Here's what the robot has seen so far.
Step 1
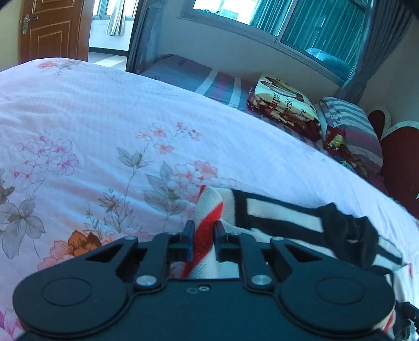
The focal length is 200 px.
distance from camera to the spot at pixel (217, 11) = 1299 mm.
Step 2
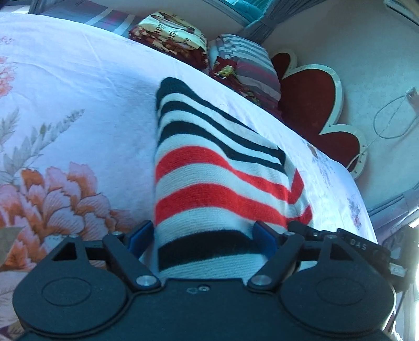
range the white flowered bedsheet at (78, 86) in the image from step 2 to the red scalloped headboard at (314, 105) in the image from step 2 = 1478 mm.
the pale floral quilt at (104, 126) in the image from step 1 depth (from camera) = 216 mm.
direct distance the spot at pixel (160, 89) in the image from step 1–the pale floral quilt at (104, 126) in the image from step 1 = 153 mm.
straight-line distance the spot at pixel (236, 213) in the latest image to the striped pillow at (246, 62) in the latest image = 1270 mm.
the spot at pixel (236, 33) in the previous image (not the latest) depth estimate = 1257 mm.
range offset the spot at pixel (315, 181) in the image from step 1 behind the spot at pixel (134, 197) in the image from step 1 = 109 mm.
